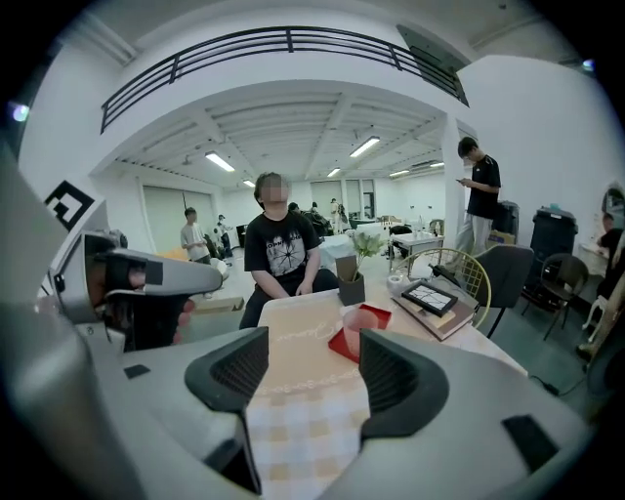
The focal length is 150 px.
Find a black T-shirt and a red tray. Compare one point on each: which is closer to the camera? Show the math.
Black T-shirt: pixel (268, 254), depth ≈ 81.6 cm
Red tray: pixel (337, 343), depth ≈ 34.0 cm
Depths: 34.0 < 81.6
Closer: red tray
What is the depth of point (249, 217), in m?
4.394
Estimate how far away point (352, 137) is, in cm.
268.7
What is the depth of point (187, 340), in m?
1.126
